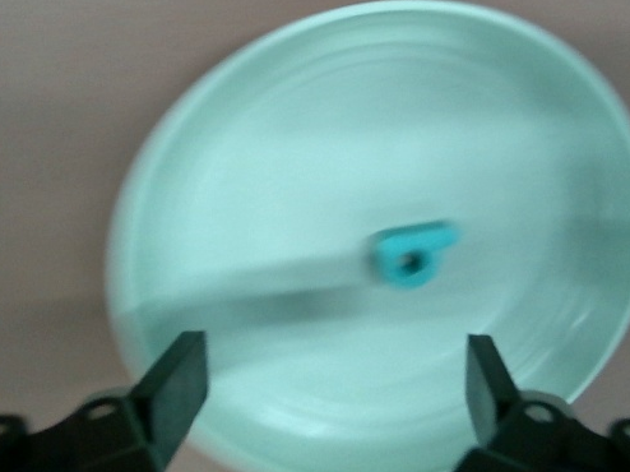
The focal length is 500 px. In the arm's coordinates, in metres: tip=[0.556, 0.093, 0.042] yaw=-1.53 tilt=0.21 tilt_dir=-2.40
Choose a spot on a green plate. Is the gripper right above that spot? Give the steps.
Green plate: at (371, 133)
Spot straight below the gripper: (332, 290)
Gap right in the picture: about 0.017 m
Gap up in the picture: about 0.065 m
Picture right, in the arm's axes = (cos(yaw), sin(yaw)) = (cos(-1.53), sin(-1.53)) = (0.041, -0.999)
Picture up, in the arm's axes = (-sin(yaw), cos(yaw)) = (0.999, 0.041)
Move = gap right * picture right + gap up * picture up = 0.017 * (0.041, -0.999) + 0.065 * (0.999, 0.041) = (0.066, -0.014) m
New position = tip + move = (0.556, 0.093) + (0.066, -0.014) = (0.622, 0.079) m
Distance to move = sqrt(0.066^2 + (-0.014)^2) = 0.067 m
Lined up (within 0.02 m)? 0.067 >= 0.02, so no
